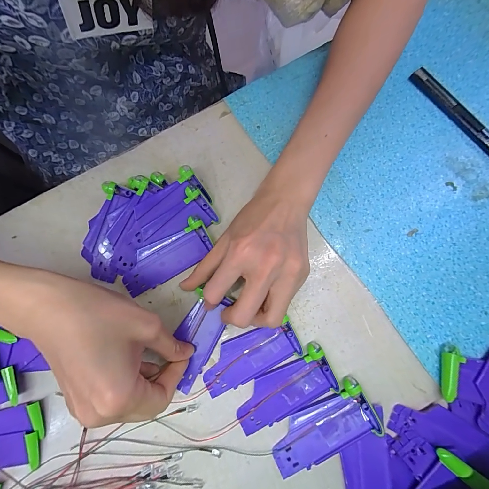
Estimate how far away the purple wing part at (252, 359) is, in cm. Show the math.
Edges: (203, 378), (294, 332)
Physical span: about 9.0 cm
Span in pixels = sqrt((294 - 203)^2 + (378 - 332)^2) = 102 px
Focal length: about 260 px
Depth = focal length * physical span / span in pixels = 260 * 9.0 / 102 = 22.9 cm
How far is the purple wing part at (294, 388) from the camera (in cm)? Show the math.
Edges: (236, 413), (329, 365)
Physical span: about 9.0 cm
Span in pixels = sqrt((329 - 236)^2 + (413 - 365)^2) = 105 px
Depth = focal length * physical span / span in pixels = 260 * 9.0 / 105 = 22.3 cm
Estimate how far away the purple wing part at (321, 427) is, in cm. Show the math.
Edges: (272, 455), (374, 408)
Physical span: about 9.2 cm
Span in pixels = sqrt((374 - 272)^2 + (455 - 408)^2) = 112 px
Depth = focal length * physical span / span in pixels = 260 * 9.2 / 112 = 21.4 cm
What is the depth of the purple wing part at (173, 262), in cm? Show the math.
Edges: (123, 284), (206, 232)
Physical span: about 9.4 cm
Span in pixels = sqrt((206 - 123)^2 + (284 - 232)^2) = 98 px
Depth = focal length * physical span / span in pixels = 260 * 9.4 / 98 = 24.9 cm
